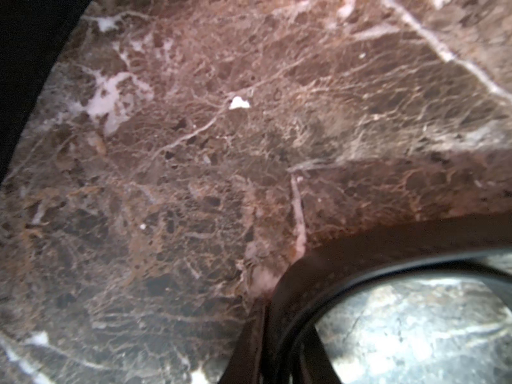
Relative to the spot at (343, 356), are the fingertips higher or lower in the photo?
higher
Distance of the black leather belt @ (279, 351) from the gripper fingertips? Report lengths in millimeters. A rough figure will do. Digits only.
30
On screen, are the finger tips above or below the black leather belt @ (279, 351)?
above
